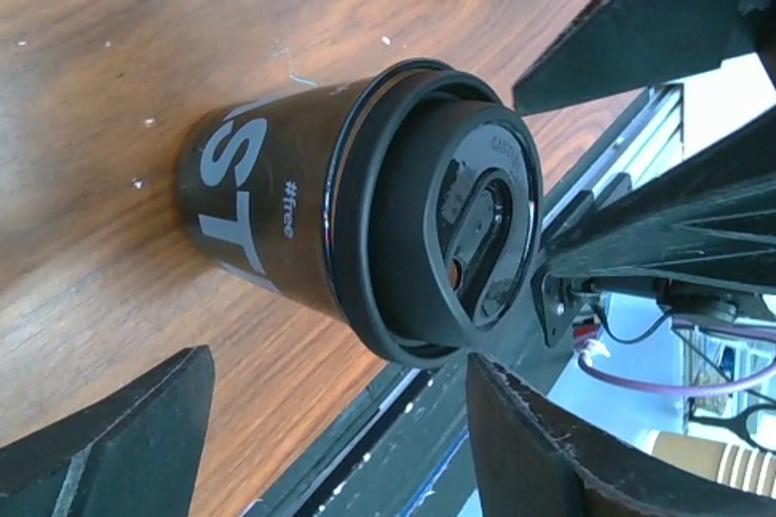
### Is the gripper located right or left of the black plastic sip lid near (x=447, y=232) in the camera view?
left

### Is the black paper coffee cup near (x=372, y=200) within 0.3 inches of where the gripper's forward line would pass?
no

